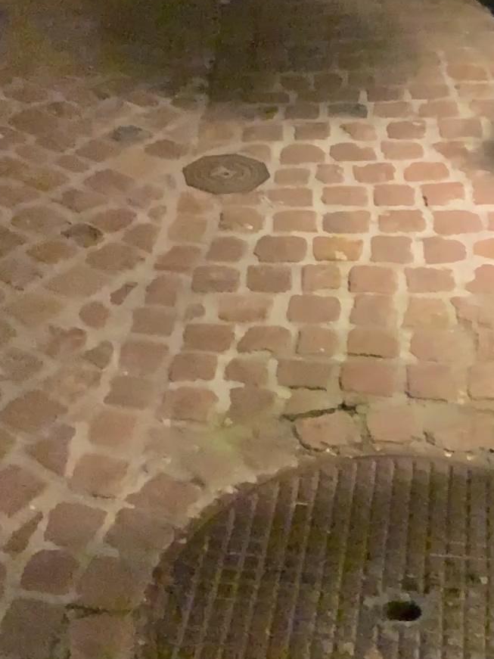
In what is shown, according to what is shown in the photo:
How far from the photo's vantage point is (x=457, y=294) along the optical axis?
233 cm

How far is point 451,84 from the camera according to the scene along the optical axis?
123 inches

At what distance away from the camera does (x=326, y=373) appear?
7.03ft

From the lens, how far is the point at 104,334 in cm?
224

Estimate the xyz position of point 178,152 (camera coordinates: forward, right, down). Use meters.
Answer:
(2.83, -0.16, -0.41)

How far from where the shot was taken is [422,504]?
1.87 metres

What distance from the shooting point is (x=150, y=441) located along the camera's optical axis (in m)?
2.00

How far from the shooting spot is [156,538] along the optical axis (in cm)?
182

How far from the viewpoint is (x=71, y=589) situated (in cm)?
174

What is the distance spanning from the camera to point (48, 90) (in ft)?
10.1
